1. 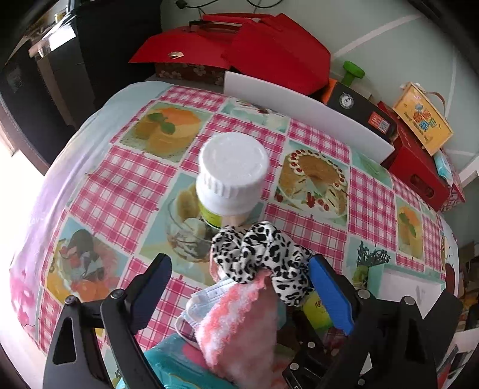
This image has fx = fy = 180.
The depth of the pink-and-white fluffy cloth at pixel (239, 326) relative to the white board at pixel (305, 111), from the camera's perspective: closer.
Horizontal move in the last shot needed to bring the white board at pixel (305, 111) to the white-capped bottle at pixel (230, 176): left.
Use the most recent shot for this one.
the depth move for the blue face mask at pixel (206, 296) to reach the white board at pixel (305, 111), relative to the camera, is farther
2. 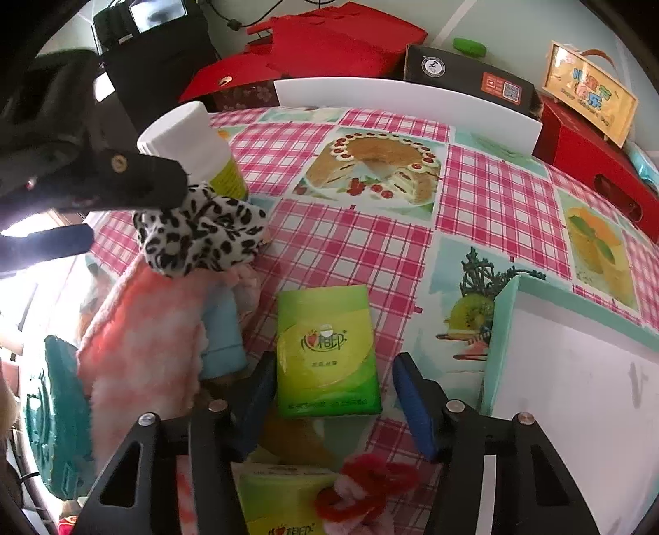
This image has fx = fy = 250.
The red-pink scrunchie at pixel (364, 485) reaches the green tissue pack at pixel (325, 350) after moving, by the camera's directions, 1.6 centimetres left, 4.6 centimetres up and 4.0 centimetres forward.
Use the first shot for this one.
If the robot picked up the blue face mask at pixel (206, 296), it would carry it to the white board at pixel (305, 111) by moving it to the right in the frame.
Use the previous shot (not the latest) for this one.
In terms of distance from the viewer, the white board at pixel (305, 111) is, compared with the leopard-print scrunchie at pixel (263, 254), farther.
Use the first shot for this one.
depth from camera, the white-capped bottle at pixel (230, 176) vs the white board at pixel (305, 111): closer
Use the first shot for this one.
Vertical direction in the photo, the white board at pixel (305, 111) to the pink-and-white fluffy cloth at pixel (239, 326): down.
